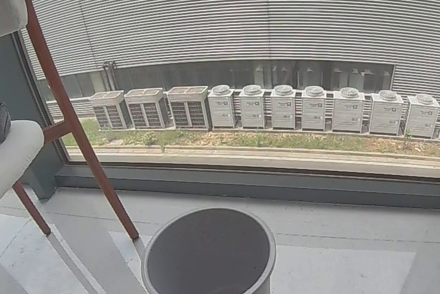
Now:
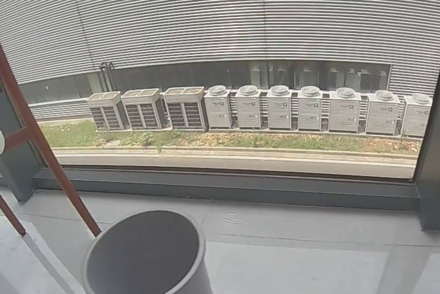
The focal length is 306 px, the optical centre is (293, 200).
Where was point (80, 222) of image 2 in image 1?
[110, 220]
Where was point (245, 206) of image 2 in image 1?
[283, 203]
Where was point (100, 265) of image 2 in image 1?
[159, 265]
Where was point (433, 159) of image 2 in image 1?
out of view
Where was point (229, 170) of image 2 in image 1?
[264, 167]
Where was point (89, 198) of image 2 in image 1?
[115, 195]
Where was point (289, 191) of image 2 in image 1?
[328, 188]
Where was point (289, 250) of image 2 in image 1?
[334, 248]
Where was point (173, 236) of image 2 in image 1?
[232, 234]
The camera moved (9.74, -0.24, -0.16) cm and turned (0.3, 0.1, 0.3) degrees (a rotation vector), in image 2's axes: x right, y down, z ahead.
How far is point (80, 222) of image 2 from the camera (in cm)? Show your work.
Same point in image 1: (110, 220)
Lens distortion: too large to triangulate
Estimated depth ≈ 71.2 cm
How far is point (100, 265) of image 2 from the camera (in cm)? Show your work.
Same point in image 1: (159, 265)
Lens distortion: too large to triangulate
Estimated depth ≈ 41.0 cm
